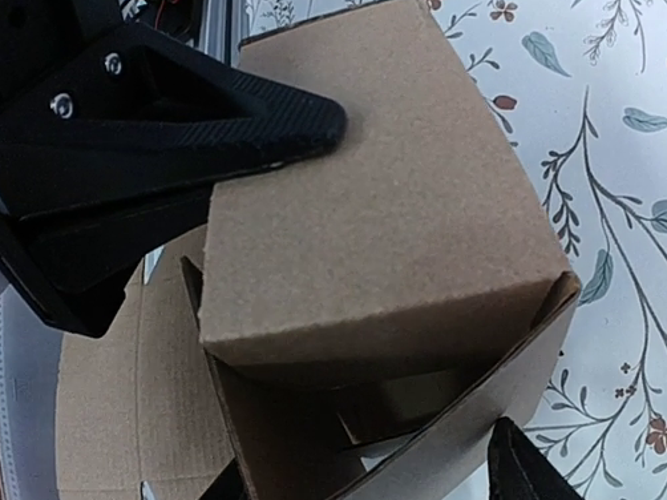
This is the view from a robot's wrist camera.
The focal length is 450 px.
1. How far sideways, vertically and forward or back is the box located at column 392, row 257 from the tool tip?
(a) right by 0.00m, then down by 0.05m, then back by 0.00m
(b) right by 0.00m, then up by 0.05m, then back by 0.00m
b
